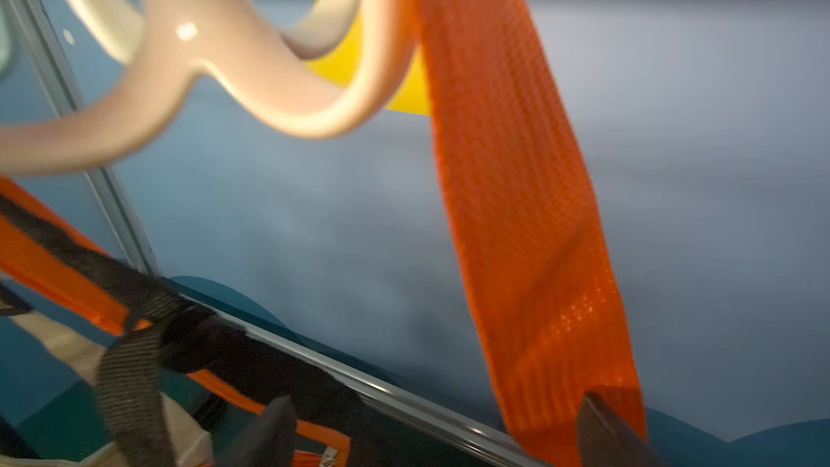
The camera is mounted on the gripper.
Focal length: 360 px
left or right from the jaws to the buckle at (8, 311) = left
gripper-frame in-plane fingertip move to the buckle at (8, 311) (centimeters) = left by 24.5 / down by 4.4
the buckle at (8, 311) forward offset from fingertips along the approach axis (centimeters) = 9.8
